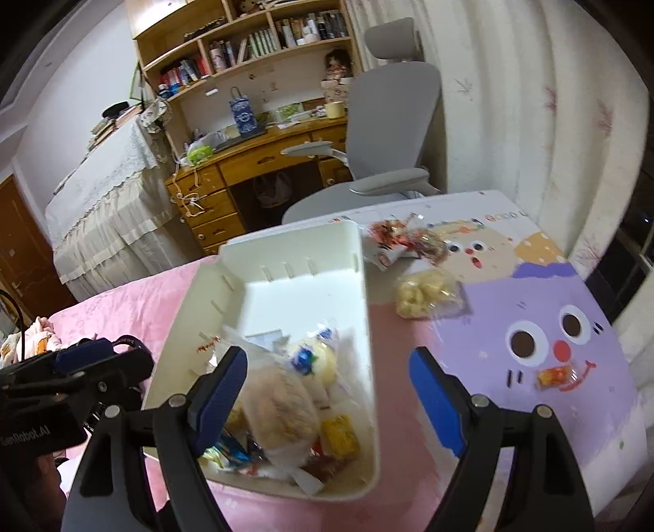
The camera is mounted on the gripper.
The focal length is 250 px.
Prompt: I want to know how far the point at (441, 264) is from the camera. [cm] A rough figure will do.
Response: 35 centimetres

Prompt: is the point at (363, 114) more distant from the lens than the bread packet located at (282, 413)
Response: yes

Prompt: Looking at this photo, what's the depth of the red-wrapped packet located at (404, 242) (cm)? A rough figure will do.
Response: 36 centimetres

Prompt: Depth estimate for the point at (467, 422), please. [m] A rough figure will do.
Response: 0.06 metres

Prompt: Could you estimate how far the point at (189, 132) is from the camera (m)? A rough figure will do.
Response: 1.28 metres

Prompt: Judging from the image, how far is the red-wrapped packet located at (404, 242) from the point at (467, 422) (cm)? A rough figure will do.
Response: 32 centimetres

